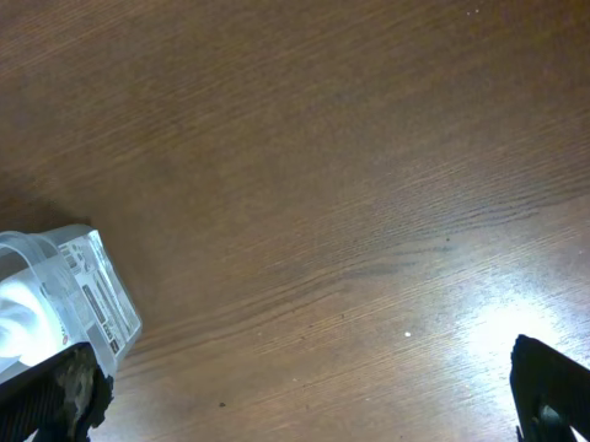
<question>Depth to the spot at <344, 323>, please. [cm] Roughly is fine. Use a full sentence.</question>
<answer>The z-distance from the camera to the spot at <344, 323> is 35 cm.</answer>
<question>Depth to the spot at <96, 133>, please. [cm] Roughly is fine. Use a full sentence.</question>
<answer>The z-distance from the camera to the spot at <96, 133> is 32 cm.</answer>
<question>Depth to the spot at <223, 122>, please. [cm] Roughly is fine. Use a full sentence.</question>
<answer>The z-distance from the camera to the spot at <223, 122> is 32 cm.</answer>
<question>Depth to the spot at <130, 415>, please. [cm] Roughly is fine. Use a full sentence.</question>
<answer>The z-distance from the camera to the spot at <130, 415> is 37 cm.</answer>
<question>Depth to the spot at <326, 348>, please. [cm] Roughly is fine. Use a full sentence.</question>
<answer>The z-distance from the camera to the spot at <326, 348> is 36 cm.</answer>
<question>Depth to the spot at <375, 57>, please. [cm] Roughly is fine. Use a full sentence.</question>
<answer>The z-distance from the camera to the spot at <375, 57> is 31 cm.</answer>
